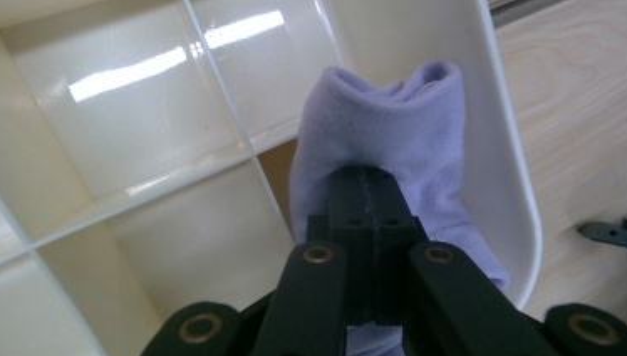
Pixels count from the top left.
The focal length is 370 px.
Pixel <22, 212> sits 9.0 cm from the camera.
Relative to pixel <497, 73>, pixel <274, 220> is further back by 6.9 cm.
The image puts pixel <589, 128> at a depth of 19.8 cm.
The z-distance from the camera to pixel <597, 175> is 20.5 cm.
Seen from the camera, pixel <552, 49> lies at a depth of 18.3 cm.
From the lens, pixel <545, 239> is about 20.0 cm away.
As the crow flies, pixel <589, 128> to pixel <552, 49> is 5.2 cm.
